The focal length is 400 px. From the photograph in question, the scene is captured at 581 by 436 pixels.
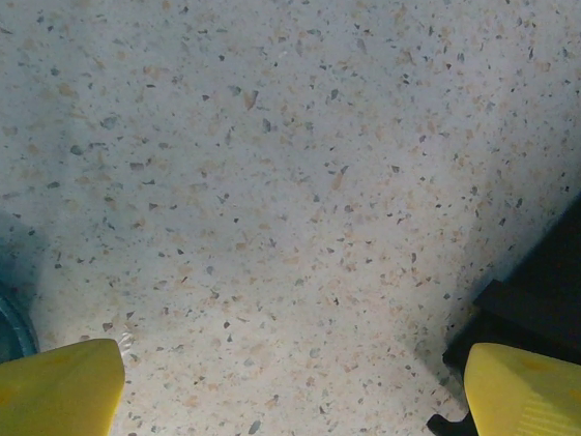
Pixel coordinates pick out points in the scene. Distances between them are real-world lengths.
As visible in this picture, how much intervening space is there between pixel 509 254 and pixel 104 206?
0.163 meters

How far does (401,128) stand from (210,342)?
100 mm

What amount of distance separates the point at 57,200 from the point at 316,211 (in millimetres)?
79

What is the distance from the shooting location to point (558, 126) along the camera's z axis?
176mm

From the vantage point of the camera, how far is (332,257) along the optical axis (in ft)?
0.475

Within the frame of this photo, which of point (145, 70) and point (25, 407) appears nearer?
point (25, 407)

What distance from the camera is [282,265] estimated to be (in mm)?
138

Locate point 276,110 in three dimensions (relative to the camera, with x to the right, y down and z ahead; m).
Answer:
(-0.005, -0.034, 0.129)

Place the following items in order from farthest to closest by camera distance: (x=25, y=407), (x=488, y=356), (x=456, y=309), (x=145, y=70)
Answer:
1. (x=456, y=309)
2. (x=145, y=70)
3. (x=488, y=356)
4. (x=25, y=407)

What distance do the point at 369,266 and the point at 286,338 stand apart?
0.040 metres

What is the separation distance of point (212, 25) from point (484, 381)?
4.59 inches

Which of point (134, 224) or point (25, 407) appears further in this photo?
point (134, 224)

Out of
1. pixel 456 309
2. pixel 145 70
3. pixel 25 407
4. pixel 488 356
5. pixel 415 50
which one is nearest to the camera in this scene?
pixel 25 407

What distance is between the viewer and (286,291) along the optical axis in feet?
0.460

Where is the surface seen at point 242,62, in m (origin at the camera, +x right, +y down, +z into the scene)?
(-0.015, -0.048, 0.123)

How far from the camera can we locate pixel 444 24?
14.7 centimetres

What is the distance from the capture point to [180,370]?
5.14 inches

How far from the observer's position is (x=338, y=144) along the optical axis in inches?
5.46

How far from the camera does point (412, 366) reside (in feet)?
0.546

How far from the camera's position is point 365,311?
15.4 centimetres

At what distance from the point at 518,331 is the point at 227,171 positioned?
0.402 feet

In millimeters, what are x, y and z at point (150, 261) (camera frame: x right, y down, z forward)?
(-42, 13, 122)

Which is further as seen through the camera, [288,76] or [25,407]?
[288,76]
